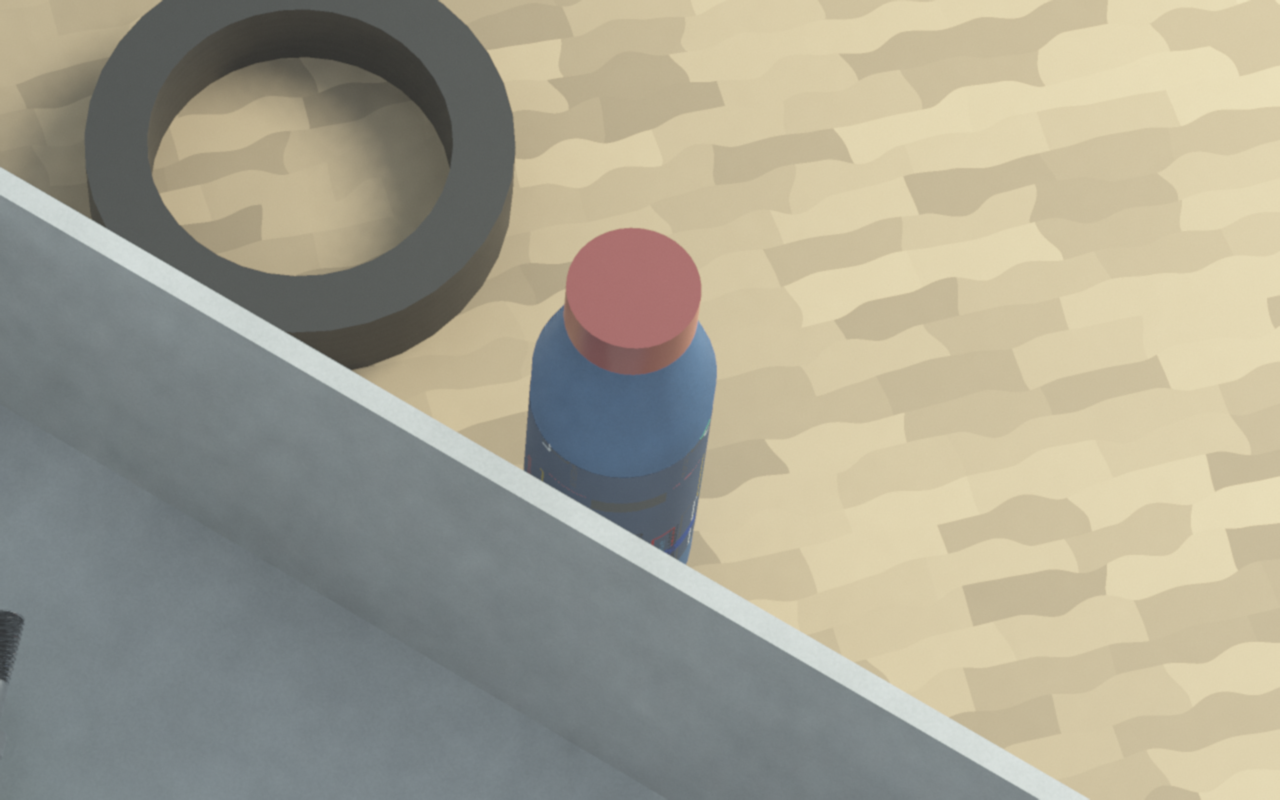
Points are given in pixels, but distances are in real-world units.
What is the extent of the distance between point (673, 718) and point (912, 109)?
20.9cm

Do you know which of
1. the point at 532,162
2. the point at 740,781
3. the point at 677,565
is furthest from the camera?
the point at 532,162

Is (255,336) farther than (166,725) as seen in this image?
No

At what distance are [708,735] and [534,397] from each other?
0.087 m

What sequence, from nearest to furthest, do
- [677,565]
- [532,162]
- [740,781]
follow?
1. [677,565]
2. [740,781]
3. [532,162]

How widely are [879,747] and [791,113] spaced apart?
0.237m

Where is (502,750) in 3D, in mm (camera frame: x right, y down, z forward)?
(-33, 84, 1127)

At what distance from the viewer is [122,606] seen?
1.138 m

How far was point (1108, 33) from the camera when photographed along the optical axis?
1228mm

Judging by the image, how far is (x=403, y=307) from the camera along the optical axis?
1.154 metres

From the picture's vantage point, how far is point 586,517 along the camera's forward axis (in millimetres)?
1026

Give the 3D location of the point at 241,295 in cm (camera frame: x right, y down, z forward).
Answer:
(-9.7, -2.6, 115.3)

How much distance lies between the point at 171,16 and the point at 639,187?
12.6 cm

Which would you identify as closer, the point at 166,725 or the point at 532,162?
the point at 166,725

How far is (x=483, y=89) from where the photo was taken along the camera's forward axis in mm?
1183

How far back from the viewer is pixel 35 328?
43.56 inches

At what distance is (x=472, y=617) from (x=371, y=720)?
4.6cm

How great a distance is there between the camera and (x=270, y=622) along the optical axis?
1.138 m

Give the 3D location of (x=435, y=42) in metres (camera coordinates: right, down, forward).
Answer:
(-0.052, -0.090, 1.188)

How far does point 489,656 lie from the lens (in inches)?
43.83

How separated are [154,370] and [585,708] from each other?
0.421 ft

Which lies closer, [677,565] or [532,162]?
[677,565]

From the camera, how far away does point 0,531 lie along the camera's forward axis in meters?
1.145
